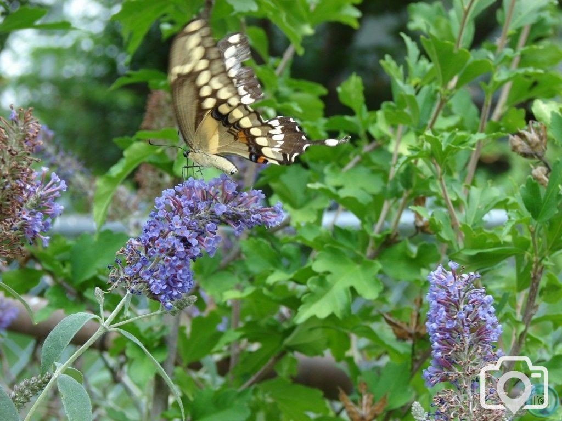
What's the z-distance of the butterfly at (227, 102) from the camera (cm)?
I'd say 53.3 centimetres.

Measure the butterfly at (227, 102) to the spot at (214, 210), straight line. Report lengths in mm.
roughly 111 millimetres

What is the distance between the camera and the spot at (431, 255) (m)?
It's 0.568 metres away.

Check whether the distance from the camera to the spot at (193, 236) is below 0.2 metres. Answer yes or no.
No.

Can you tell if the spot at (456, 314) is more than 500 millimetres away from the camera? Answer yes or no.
No.

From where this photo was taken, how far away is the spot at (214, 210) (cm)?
Its depth is about 43.5 centimetres.

